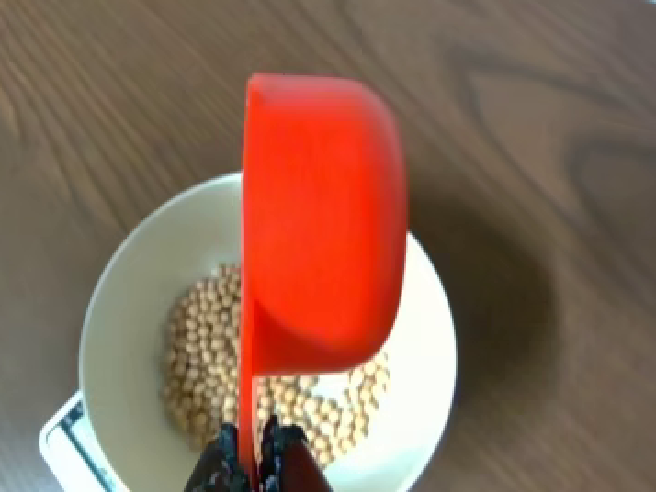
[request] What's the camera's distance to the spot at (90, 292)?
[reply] 38.4 centimetres
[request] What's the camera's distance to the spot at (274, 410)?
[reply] 30.6 centimetres
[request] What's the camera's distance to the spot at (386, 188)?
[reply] 10.0 centimetres
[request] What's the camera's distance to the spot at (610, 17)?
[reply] 40.1 centimetres
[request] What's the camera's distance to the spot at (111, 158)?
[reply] 41.1 centimetres
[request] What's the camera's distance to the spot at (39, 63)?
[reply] 44.6 centimetres
